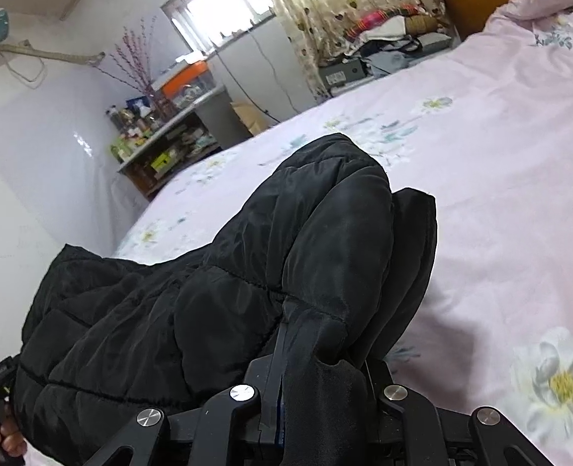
[request] In terms of distance to the camera, which is greater: point (209,177) or point (527,169)?
1. point (527,169)
2. point (209,177)
[reply] 2
[request] In terms of distance to the camera, which is greater: point (525,98) or point (102,218)?
1. point (102,218)
2. point (525,98)
[reply] 1
[request] In terms of distance to the camera, which is greater: point (483,207) or point (228,81)?
1. point (228,81)
2. point (483,207)
[reply] 1
